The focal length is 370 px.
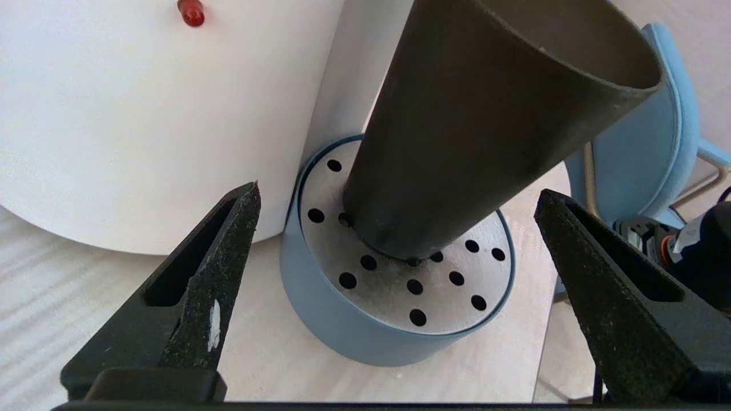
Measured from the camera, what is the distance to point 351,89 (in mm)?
169

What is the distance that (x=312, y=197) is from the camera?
0.587ft

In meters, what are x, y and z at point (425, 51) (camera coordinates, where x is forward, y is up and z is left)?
(0.105, 0.045, -0.017)

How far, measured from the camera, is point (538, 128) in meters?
0.100

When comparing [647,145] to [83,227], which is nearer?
[83,227]

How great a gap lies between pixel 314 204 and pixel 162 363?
117 mm

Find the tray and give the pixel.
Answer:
(342, 319)

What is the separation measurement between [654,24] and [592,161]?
0.999 ft

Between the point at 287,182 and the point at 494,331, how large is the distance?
0.514ft

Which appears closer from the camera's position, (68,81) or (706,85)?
(68,81)

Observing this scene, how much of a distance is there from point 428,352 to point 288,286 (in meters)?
0.077

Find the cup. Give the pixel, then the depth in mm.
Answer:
(485, 126), 104 mm

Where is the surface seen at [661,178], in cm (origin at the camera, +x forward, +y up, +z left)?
(57.8, 4.9, -46.1)

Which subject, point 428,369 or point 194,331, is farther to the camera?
point 428,369

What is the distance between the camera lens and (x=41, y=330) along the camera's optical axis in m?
0.160

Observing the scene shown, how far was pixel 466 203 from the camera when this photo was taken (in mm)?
133

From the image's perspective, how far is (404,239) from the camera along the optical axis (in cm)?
16.1

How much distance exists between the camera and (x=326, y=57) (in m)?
0.118

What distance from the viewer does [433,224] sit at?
5.83 inches
